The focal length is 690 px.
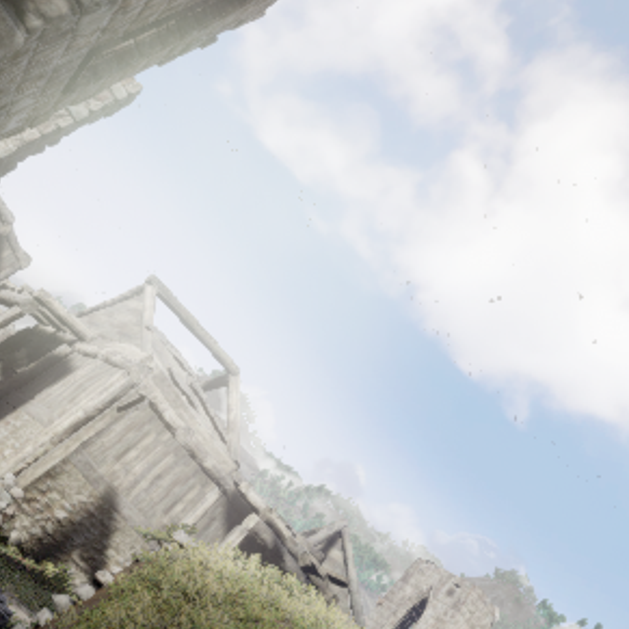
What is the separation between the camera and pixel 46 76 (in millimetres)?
8385

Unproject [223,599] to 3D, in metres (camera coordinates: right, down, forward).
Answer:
(-0.84, 2.85, 7.69)

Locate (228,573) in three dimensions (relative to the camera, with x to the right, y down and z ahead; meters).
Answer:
(-0.91, 2.94, 8.67)

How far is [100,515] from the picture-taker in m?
21.0

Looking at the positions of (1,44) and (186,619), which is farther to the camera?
(186,619)

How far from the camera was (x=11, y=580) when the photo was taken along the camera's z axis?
15.8 meters

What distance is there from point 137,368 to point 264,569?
13049mm

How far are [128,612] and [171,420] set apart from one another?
1428 cm

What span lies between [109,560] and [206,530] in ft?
9.76

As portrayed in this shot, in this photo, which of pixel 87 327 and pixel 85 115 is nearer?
pixel 85 115

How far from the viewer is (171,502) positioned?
2232 centimetres

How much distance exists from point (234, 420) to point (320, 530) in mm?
8110

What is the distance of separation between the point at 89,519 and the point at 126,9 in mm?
16703

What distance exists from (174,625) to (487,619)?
105ft

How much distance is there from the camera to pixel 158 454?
21906 millimetres

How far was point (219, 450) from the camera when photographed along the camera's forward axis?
23.1 meters

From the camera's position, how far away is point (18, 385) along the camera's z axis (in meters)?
23.8

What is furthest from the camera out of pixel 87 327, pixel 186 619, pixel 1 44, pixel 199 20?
pixel 87 327

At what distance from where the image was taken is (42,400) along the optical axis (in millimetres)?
22020

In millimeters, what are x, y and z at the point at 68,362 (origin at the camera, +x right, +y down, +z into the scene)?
(-7703, 1327, 24097)

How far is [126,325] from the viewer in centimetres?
2456

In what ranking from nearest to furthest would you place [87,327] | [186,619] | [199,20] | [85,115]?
[186,619], [199,20], [85,115], [87,327]

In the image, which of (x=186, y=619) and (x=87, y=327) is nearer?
(x=186, y=619)
